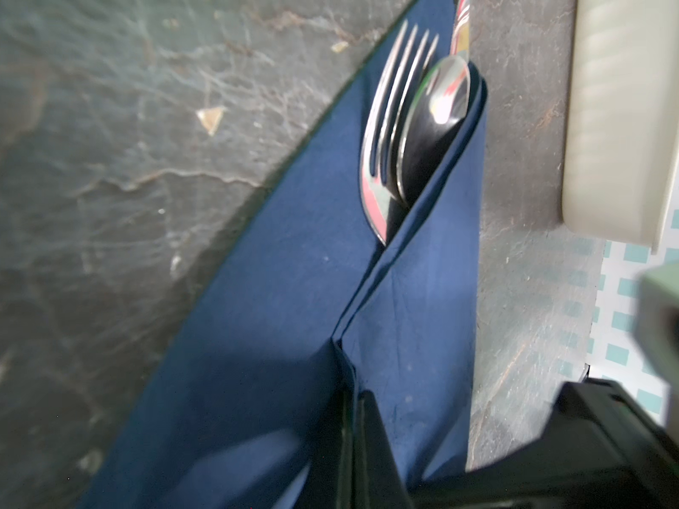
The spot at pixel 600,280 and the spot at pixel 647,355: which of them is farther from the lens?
spot at pixel 600,280
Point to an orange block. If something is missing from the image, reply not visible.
not visible
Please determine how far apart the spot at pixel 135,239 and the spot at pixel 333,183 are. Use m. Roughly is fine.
0.05
